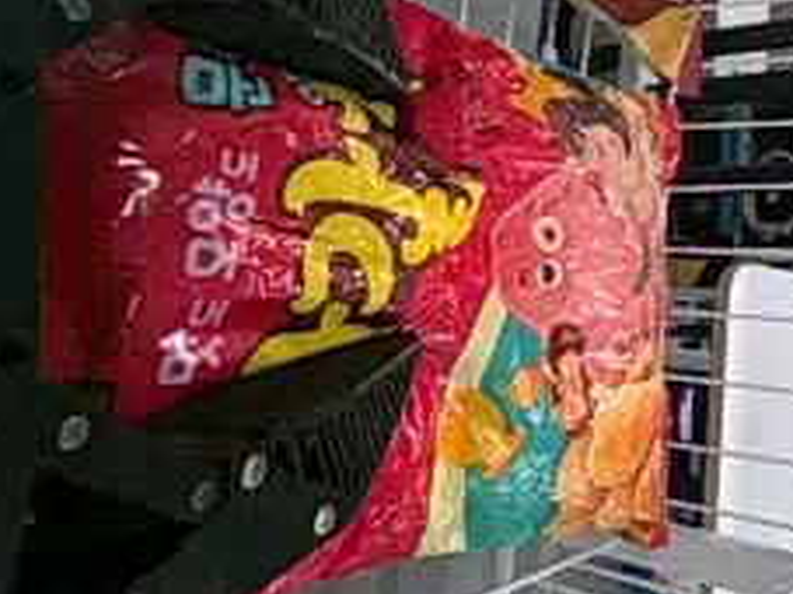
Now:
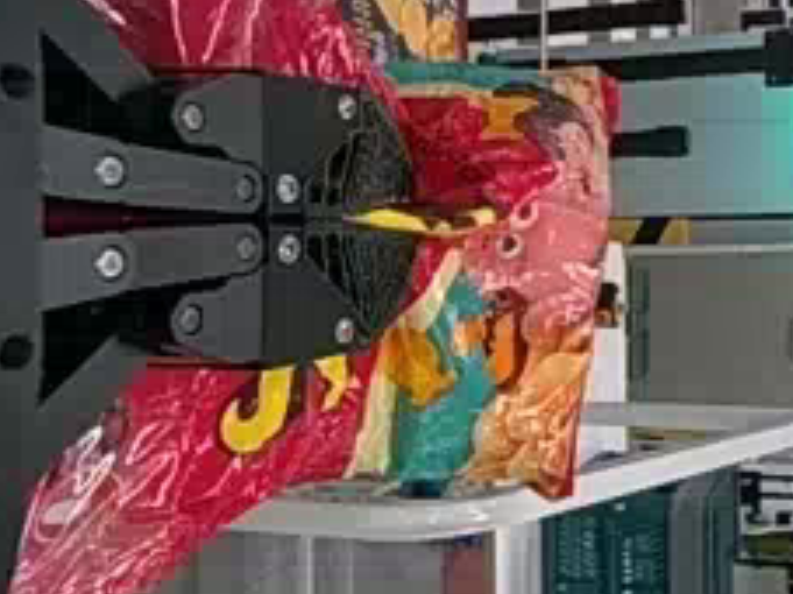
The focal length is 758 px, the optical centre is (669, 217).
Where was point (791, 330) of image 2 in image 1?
out of view
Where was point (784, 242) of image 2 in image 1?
out of view
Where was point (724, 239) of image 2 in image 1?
out of view
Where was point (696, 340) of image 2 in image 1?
out of view
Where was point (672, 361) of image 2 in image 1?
out of view
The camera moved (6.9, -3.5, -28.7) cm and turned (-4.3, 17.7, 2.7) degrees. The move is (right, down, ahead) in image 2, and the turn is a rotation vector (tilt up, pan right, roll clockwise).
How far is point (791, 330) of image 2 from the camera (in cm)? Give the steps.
Match in image 1: out of view, so can't triangulate
Depth: about 209.1 cm
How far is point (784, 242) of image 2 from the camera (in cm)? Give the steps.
Match in image 1: out of view, so can't triangulate
Depth: about 215.8 cm
